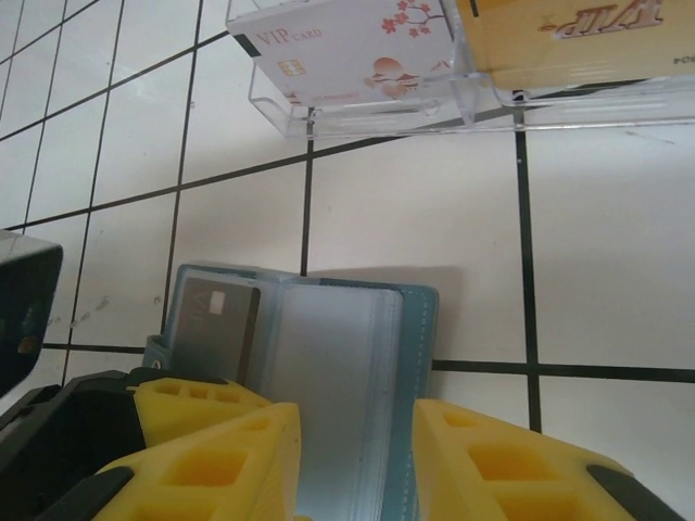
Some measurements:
1. Is it untrue that the cherry-blossom card near (327, 51) is not left of the beige credit card near (534, 43)?
(a) yes
(b) no
a
2. When pixel columns are numbered from the right, which object has the smaller column index, the beige credit card near (534, 43) or the black VIP card near (218, 312)?
(a) the beige credit card
(b) the black VIP card
a
3. Which horizontal direction in the camera image points from the cherry-blossom card near (327, 51) toward the black VIP card near (218, 312): left or right?
(a) right
(b) left
b
4. Which of the black VIP card near (218, 312) or the beige credit card near (534, 43) could a straight wire from the camera reach only using the longer length?
(a) the beige credit card
(b) the black VIP card
b
